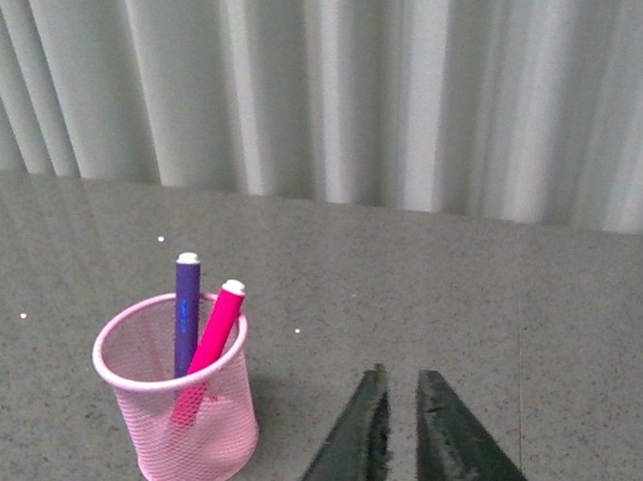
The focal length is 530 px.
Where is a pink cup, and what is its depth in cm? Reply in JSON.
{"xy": [191, 457], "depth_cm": 31.4}
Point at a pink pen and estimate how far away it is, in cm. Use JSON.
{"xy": [230, 301], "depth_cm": 31.5}
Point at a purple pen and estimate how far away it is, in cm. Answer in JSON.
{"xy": [188, 268], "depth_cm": 32.9}
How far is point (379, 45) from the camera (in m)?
0.618
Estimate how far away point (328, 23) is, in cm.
59.7
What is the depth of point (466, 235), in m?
0.624
